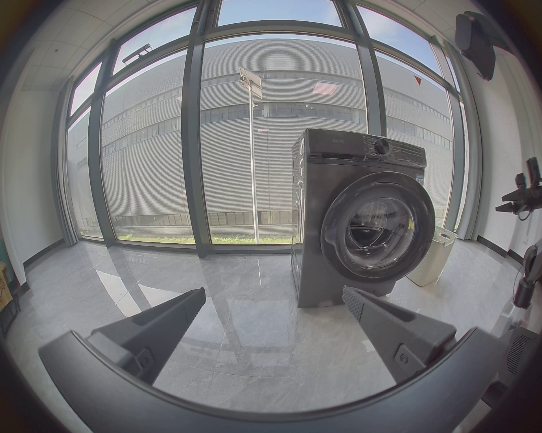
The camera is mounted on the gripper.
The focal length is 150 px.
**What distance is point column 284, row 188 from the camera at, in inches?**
44.6

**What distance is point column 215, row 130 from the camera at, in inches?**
39.8

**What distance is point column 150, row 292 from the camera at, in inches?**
28.9

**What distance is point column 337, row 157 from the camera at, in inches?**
17.9

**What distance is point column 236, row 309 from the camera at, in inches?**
27.4

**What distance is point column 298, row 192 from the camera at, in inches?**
25.5

